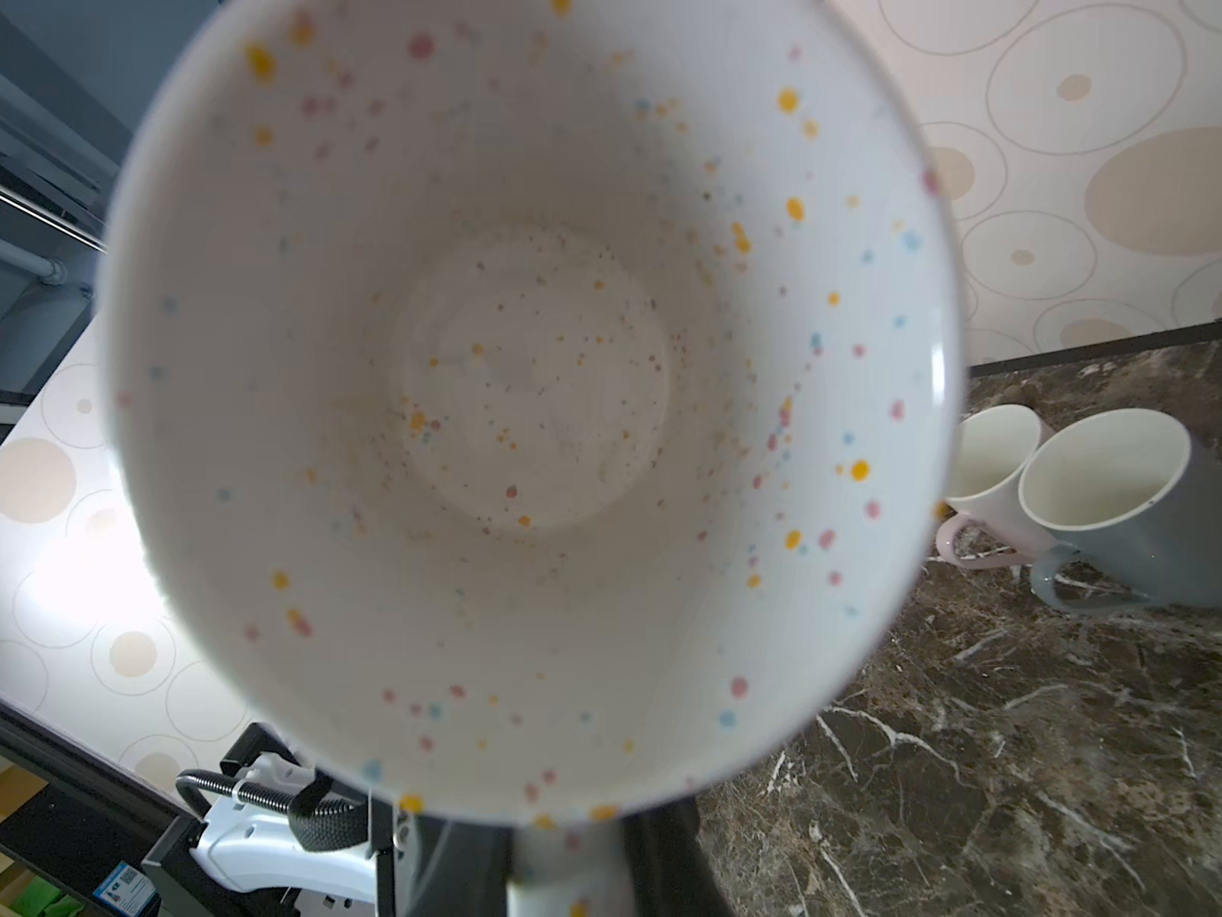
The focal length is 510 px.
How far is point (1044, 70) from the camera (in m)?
0.361
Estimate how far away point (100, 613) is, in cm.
68.5
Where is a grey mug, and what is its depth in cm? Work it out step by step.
Position in the image: (1130, 479)
Edge pixels: (1140, 409), (1149, 605)
Size in the image = √((1149 - 1140)² + (605 - 409)²) = 196 px
Actual size ≈ 11.5 cm
Distance = focal length × actual size / size in the image = 510 × 11.5 / 196 = 29.9 cm
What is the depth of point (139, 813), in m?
0.665
